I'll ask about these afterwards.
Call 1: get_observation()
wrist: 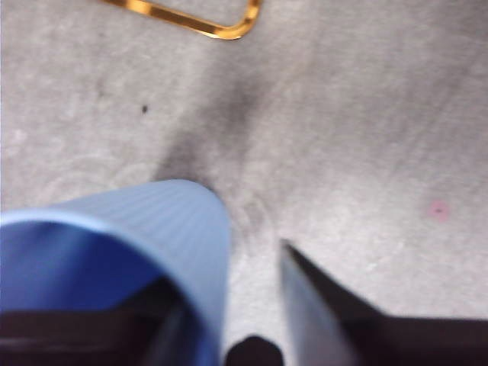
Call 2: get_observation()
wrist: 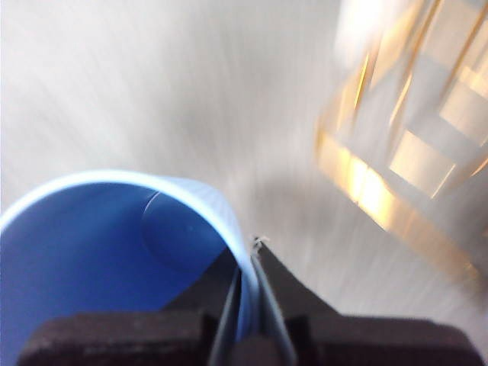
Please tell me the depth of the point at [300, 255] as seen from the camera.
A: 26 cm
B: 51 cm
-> A
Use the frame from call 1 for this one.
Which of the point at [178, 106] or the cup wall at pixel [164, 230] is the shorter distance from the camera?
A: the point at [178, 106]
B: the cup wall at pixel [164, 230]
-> B
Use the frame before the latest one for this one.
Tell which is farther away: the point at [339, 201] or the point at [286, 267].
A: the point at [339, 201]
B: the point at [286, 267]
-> A
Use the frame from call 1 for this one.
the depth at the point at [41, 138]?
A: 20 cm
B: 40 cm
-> A
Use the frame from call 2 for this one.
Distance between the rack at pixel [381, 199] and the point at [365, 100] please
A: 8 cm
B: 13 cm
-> A
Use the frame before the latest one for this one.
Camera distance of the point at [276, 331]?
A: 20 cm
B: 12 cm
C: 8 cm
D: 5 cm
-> A
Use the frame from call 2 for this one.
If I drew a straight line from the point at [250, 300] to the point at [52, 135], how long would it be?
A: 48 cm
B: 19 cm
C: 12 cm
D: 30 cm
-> D
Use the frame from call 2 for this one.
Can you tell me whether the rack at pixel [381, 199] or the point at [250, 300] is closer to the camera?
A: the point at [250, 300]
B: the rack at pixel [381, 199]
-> A
